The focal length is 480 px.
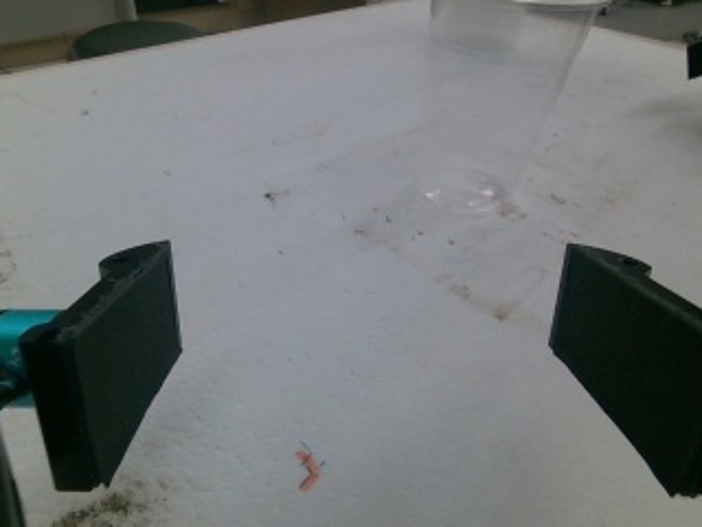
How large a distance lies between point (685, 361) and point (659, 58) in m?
0.514

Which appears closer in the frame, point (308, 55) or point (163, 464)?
point (163, 464)

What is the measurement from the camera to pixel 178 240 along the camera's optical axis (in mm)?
200

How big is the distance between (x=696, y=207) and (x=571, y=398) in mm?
165

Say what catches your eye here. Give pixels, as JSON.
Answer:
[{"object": "clear plastic cup", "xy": [488, 104]}]

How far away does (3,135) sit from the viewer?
0.857ft

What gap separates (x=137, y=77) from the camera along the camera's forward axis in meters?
0.343

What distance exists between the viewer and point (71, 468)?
6.7 centimetres

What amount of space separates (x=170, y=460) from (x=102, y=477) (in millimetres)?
62

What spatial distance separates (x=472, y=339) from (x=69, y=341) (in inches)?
5.33

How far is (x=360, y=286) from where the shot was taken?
0.613 feet

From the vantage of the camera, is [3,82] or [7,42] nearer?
[3,82]

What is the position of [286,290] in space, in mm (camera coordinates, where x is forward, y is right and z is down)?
(181, -25, 10)

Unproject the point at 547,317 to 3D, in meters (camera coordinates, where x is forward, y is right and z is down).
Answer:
(0.182, 0.073, 0.020)

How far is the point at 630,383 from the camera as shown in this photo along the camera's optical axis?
84 mm

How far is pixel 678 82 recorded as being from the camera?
41.8cm

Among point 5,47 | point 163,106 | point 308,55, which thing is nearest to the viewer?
point 163,106

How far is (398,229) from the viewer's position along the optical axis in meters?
0.219
